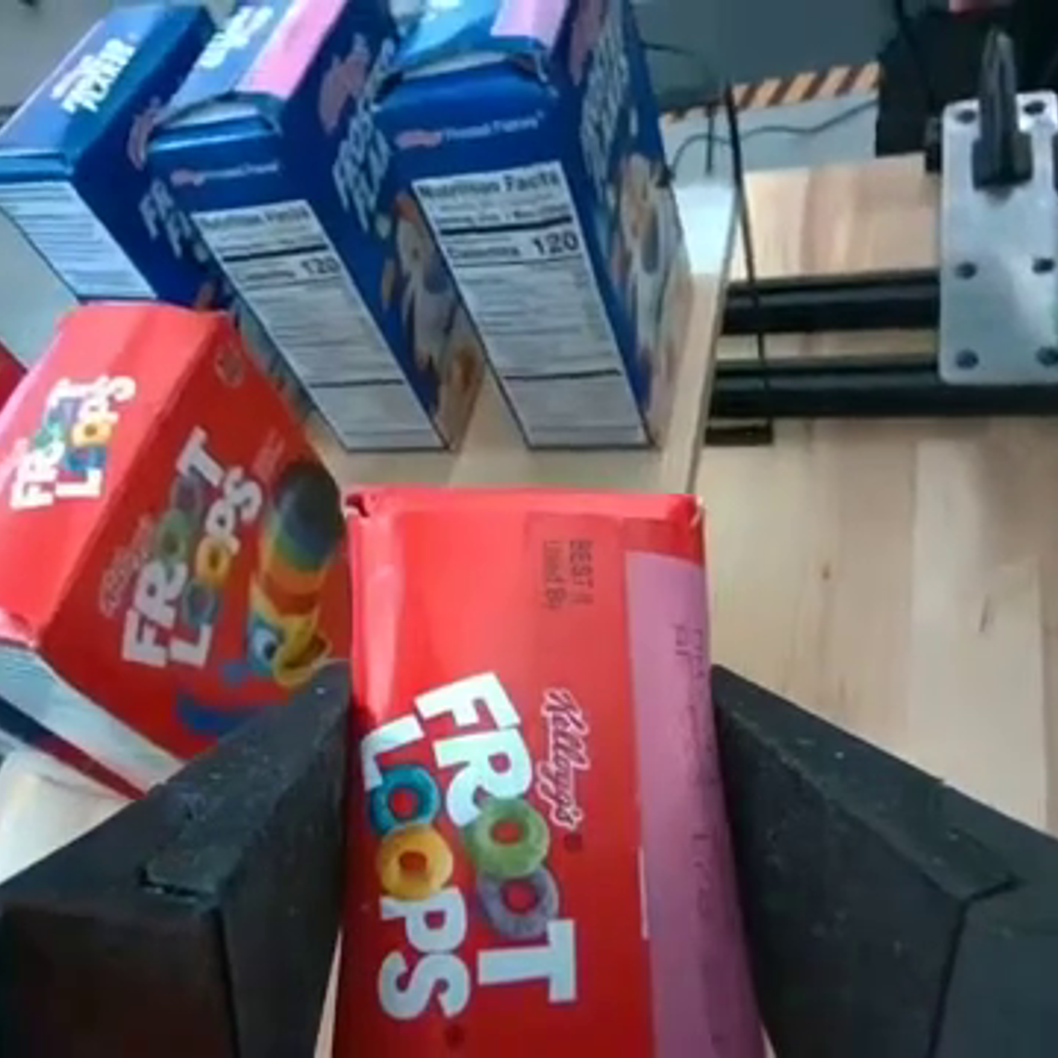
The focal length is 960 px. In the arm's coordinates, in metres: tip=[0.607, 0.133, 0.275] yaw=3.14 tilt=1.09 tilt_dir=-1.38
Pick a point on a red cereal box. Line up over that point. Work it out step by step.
Red cereal box: at (542, 921)
Going straight down, the gripper lands at: (525, 703)
Offset right in the image ≈ 0.003 m
Offset up in the image ≈ -0.028 m
Image right, in the arm's axes = (cos(yaw), sin(yaw)) = (cos(3.14), sin(3.14)) = (-1.000, 0.002)
Image up, in the arm's axes = (-sin(yaw), cos(yaw)) = (-0.002, -1.000)
Move = offset right × image right + offset up × image up = 0.003 × (-1.000, 0.002) + (-0.028) × (-0.002, -1.000) = (-0.003, 0.028) m
New position = tip + move = (0.607, 0.133) + (-0.003, 0.028) = (0.604, 0.161) m
Distance to move = √((-0.003)² + 0.028²) = 0.028 m
Lined up already (within 0.02 m)? 0.028 ≥ 0.02, so no
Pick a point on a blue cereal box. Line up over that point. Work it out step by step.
Blue cereal box: at (518, 107)
Going straight down, the gripper lands at: (525, 703)
Offset right in the image ≈ 0.009 m
Offset up in the image ≈ 0.137 m
Image right, in the arm's axes = (cos(yaw), sin(yaw)) = (cos(3.14), sin(3.14)) = (-1.000, 0.002)
Image up, in the arm's axes = (-sin(yaw), cos(yaw)) = (-0.002, -1.000)
Move = offset right × image right + offset up × image up = 0.009 × (-1.000, 0.002) + 0.137 × (-0.002, -1.000) = (-0.009, -0.137) m
New position = tip + move = (0.607, 0.133) + (-0.009, -0.137) = (0.598, -0.004) m
Distance to move = √((-0.009)² + (-0.137)²) = 0.137 m
Lined up already (within 0.02 m)? 0.137 ≥ 0.02, so no
